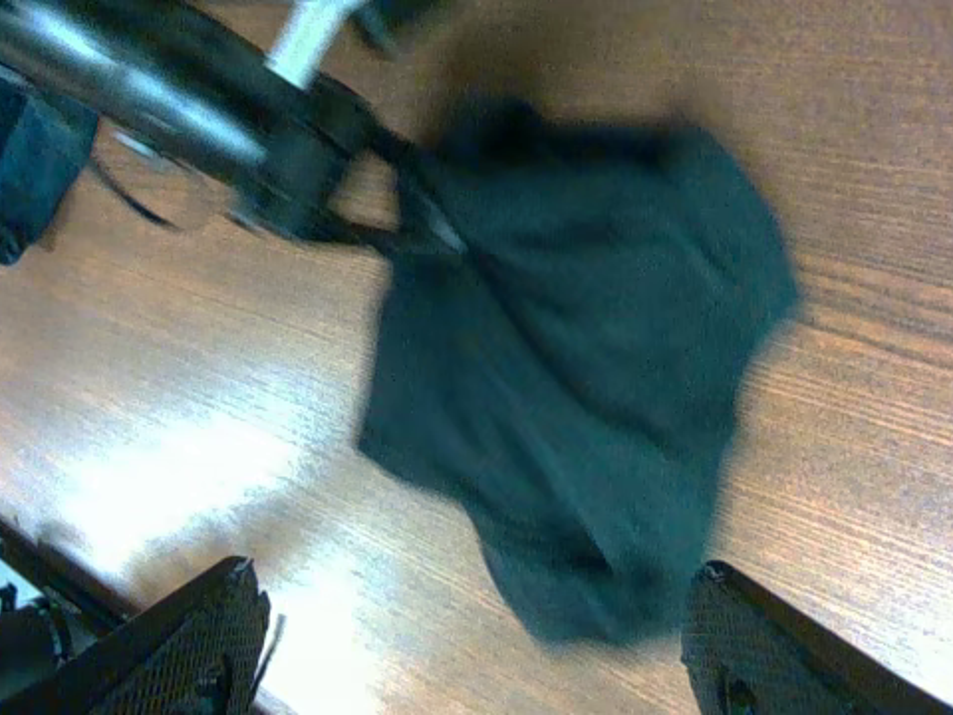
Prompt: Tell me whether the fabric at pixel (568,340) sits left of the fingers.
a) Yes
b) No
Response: b

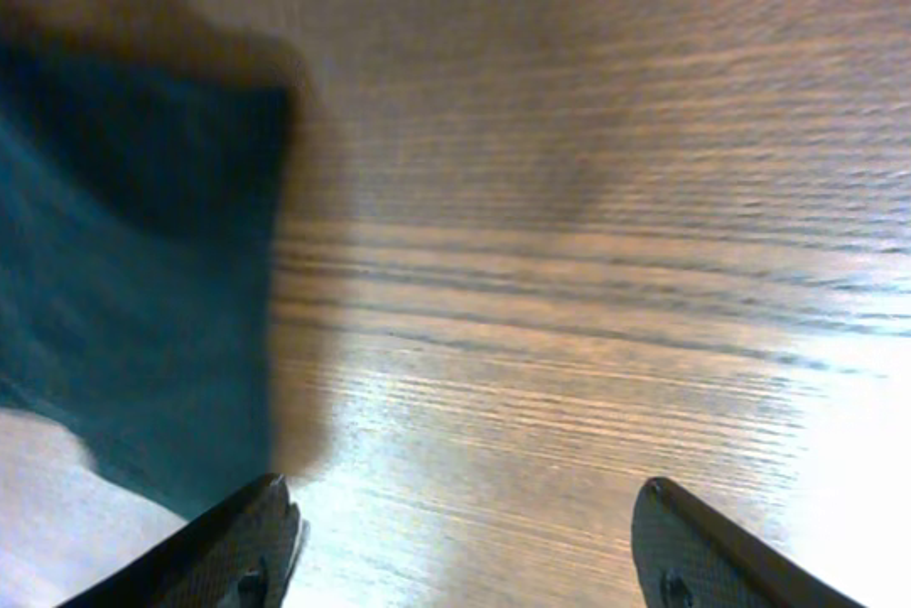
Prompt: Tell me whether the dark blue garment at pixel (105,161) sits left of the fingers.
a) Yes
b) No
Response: a

